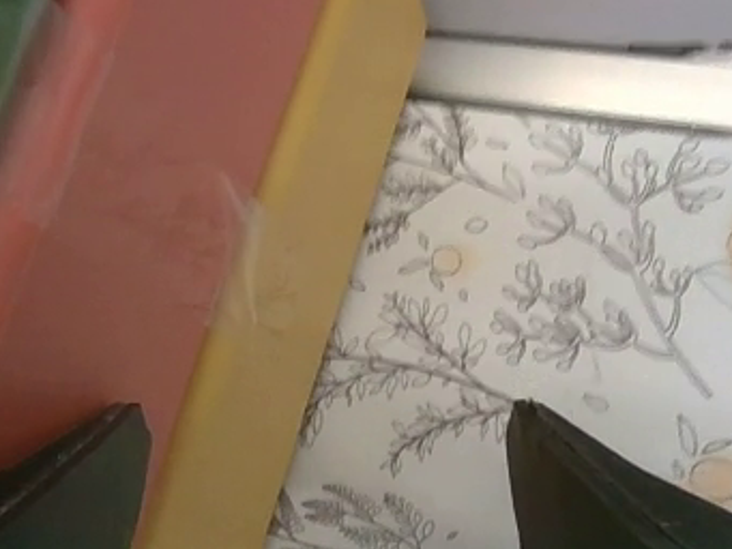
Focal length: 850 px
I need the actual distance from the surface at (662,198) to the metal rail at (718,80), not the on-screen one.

As the crow flies, the surface at (662,198) to the metal rail at (718,80) is 1.7 inches.

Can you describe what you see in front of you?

A red and yellow object, with a bit of clear tape or plastic on it, fills the left side of the view. To its right is a white surface printed with grey leafy branches, with a pale metallic strip along the top. Two dark gripper fingers show at the bottom corners.

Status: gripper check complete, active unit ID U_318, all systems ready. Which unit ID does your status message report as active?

The active unit ID is U_318.

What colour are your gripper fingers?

My gripper fingers are black.

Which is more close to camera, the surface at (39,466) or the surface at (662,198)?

Between the surface at (39,466) and the surface at (662,198), the one that comes first in depth is the surface at (39,466).

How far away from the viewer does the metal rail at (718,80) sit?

The distance from the camera to the metal rail at (718,80) is 10.0 inches.

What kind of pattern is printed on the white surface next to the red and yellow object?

Leafy branches

